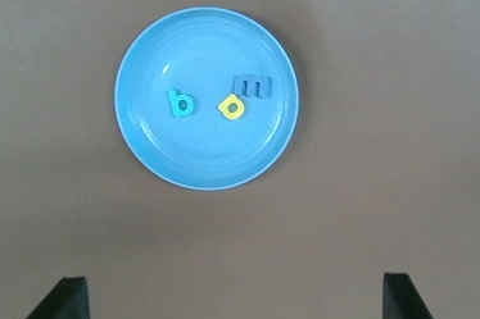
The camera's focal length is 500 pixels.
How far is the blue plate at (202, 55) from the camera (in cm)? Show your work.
Physical span ≈ 19.7 cm
Edge pixels: (116, 98), (298, 98)
Span in the image = 298 − 116 = 182 px
Depth = focal length × physical span / span in the image = 500 × 19.7 / 182 = 54.1 cm
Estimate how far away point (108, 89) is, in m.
0.559
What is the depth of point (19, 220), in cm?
57.4
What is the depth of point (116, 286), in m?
0.581
